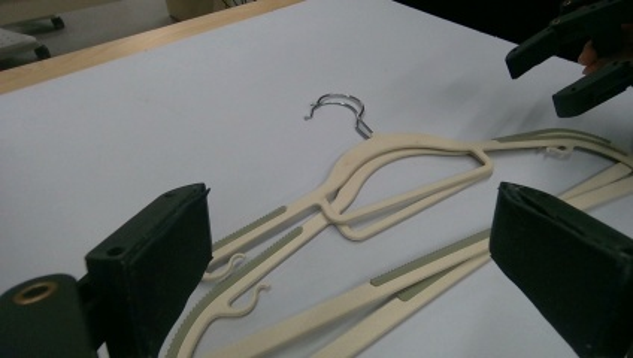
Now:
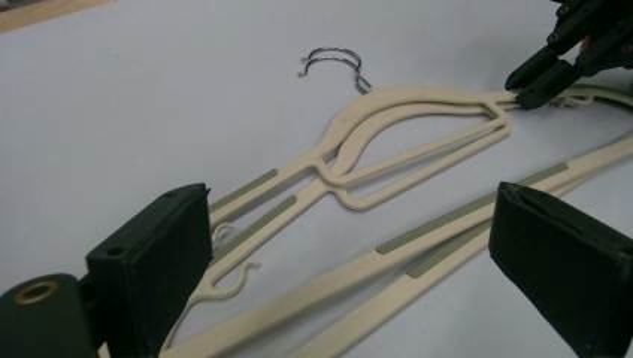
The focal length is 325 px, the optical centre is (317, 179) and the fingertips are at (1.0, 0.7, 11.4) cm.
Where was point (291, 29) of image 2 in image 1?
[301, 75]
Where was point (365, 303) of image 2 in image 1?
[356, 325]
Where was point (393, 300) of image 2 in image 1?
[384, 321]
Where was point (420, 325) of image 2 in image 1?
[408, 344]
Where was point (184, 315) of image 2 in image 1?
[204, 329]
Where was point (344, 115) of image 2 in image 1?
[346, 159]
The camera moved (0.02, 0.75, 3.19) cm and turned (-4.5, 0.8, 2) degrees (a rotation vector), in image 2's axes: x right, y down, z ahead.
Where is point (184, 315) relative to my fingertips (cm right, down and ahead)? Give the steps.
In image 1: (204, 329)
Lens distortion: small
Without the rotation = (204, 329) rotated by (4.5, -0.8, -2) degrees = (207, 303)
Shift in x = 207 - 184 = 23 px
Pixels from centre = 207 - 317 = -110 px
Depth = (focal length * move right - pixels from centre * move ahead) / shift = (325 * 0.02 - (-110) * 3.19) / 23 = (6.5 - (-350.9)) / 23 = 357.4 / 23 = 15.5 cm
Right of the camera = (x - centre x) * depth / focal length = (184 - 317) * 15.5 / 325 = -6.3 cm
Down from the camera = (y - centre y) * depth / focal length = (315 - 179) * 15.5 / 325 = 6.5 cm
From the fingertips = (right, down, depth) - fingertips = (-6.3, 6.5, 15.5) - (1.0, 0.7, 11.4) = (-7.3, 5.8, 4.1) cm
Between the fingers? no
